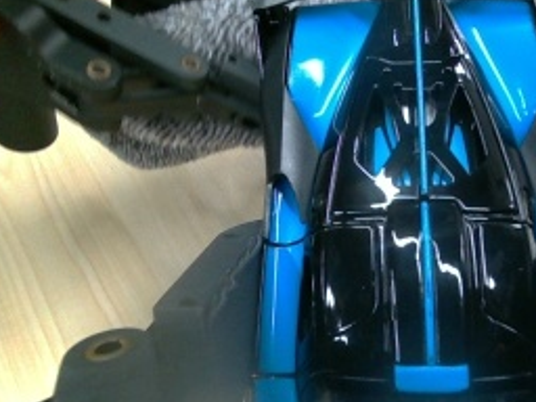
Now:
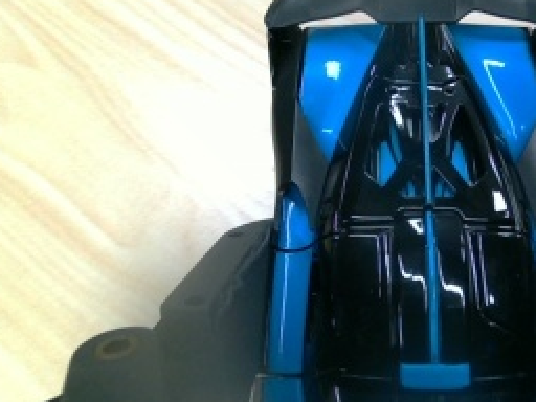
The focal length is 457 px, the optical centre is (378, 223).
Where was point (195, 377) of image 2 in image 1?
on the gripper
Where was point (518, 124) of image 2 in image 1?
moved
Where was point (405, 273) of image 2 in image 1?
moved
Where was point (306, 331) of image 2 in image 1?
moved
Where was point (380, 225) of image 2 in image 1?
moved
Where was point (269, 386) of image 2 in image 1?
moved
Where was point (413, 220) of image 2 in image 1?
moved
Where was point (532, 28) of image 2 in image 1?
moved
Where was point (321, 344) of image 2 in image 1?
moved
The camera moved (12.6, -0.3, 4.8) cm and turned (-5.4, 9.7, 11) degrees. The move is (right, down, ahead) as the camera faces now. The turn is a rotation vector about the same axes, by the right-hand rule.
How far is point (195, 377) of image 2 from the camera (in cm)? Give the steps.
Match in image 1: it moves with the camera, so can't triangulate
Depth by eye: about 6.4 cm
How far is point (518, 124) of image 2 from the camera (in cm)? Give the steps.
Match in image 1: it moved, so can't triangulate
Depth by eye: about 8.5 cm
